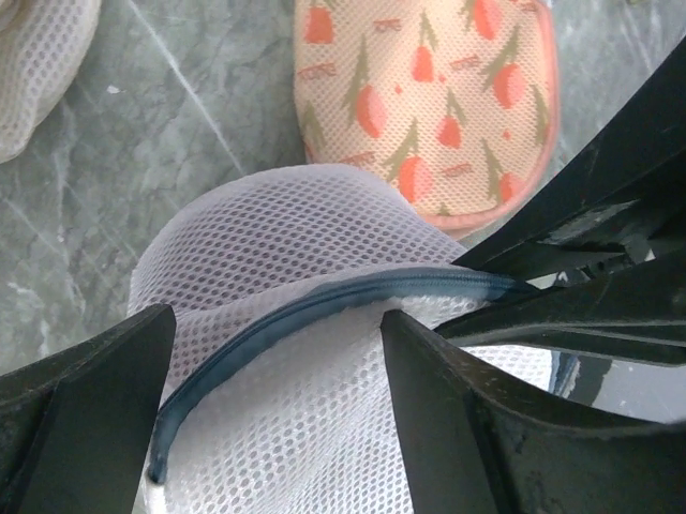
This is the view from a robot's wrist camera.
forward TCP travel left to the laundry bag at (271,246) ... 3.2 cm.
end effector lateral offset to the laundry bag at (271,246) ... Left 0.3 cm.
